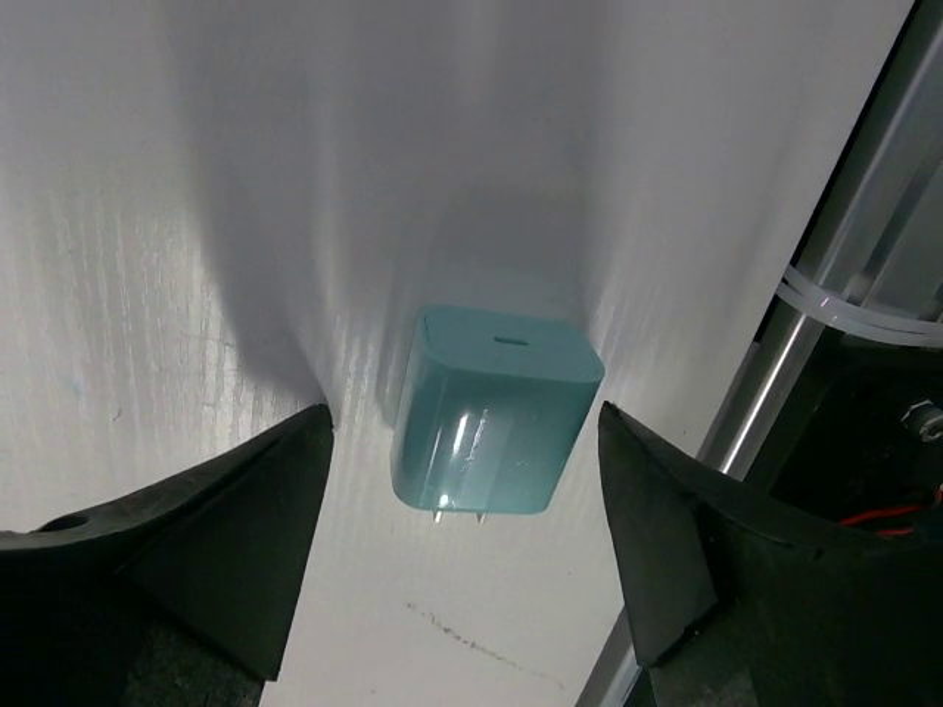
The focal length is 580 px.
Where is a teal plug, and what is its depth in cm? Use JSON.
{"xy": [498, 389], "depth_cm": 12.1}
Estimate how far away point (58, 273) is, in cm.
12.0
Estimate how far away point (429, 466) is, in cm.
12.9
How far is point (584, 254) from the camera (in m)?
0.140
